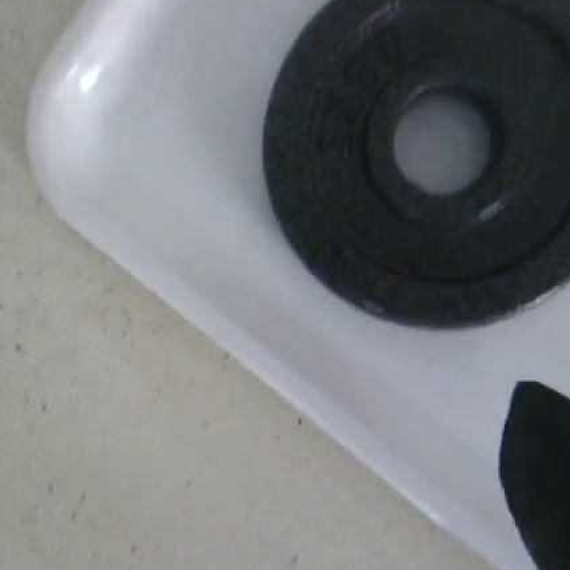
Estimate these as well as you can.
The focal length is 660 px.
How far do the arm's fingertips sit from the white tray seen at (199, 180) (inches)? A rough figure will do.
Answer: Looks like 3 in.
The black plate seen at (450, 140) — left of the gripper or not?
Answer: no
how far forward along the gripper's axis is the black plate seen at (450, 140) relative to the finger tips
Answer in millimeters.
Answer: 73 mm more.
